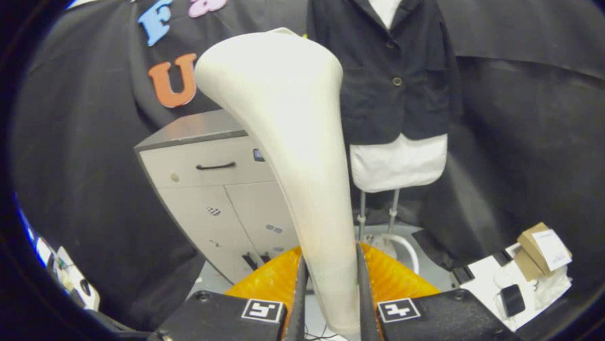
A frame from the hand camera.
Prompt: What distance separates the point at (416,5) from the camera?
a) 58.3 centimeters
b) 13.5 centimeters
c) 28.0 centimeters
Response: c

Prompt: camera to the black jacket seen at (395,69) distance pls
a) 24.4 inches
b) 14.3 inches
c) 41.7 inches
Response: b

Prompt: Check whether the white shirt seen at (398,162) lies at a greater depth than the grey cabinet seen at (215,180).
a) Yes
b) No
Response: a

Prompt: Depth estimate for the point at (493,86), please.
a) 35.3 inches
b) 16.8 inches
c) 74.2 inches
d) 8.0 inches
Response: b

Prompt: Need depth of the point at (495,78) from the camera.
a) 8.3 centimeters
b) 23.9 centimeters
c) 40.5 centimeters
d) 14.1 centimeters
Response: c

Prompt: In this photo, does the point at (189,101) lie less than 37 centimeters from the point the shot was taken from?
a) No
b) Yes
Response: a

